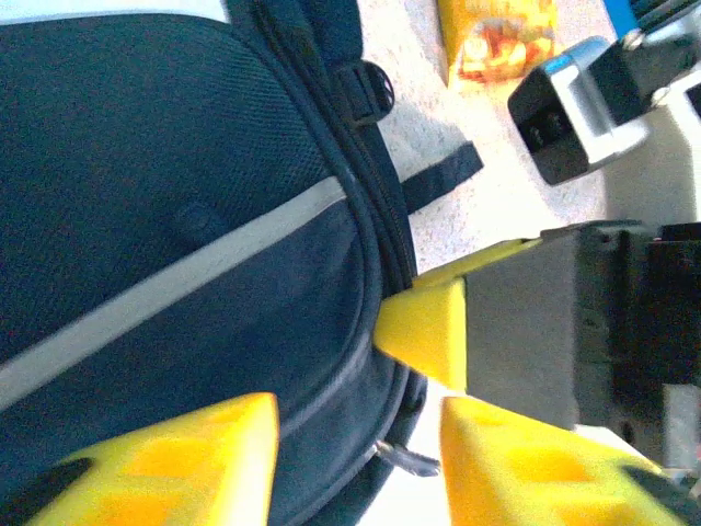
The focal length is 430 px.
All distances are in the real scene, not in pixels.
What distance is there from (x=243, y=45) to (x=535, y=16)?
0.290 metres

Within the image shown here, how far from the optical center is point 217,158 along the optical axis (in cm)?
17.3

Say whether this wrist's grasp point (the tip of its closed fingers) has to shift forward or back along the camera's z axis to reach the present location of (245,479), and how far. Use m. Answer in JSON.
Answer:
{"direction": "back", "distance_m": 0.018}

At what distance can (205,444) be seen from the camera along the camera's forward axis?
70 mm

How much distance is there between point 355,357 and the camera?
153mm

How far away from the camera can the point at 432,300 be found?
0.422 ft

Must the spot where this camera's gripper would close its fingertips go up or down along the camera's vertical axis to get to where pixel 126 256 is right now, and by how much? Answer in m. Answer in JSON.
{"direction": "up", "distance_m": 0.036}

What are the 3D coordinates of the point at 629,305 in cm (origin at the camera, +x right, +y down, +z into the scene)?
(8.3, 1.3, 12.6)

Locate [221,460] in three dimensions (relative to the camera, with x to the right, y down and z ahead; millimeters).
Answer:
(-20, 30, 65)

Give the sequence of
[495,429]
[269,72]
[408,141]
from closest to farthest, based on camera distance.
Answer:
[495,429] < [269,72] < [408,141]

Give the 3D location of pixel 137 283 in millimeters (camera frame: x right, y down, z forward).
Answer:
(-75, 7, 149)

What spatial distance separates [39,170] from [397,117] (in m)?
0.238

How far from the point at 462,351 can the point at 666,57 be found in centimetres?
10.9

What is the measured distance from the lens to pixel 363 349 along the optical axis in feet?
0.509

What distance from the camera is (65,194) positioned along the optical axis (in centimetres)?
14.8

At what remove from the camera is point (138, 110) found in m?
0.168

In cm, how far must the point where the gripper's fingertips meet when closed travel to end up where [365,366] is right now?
6.4

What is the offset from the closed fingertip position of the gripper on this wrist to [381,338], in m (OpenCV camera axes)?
(0.009, -0.009, 0.052)

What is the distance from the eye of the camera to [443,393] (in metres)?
0.302

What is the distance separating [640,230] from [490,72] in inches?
10.76

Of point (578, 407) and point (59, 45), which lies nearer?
point (578, 407)

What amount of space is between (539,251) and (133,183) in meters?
0.143

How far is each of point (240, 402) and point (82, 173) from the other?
11.7cm

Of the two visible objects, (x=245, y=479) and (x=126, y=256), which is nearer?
(x=245, y=479)

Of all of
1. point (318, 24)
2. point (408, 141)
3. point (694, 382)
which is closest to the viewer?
point (694, 382)

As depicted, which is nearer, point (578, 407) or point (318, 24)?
point (578, 407)

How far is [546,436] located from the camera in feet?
0.236
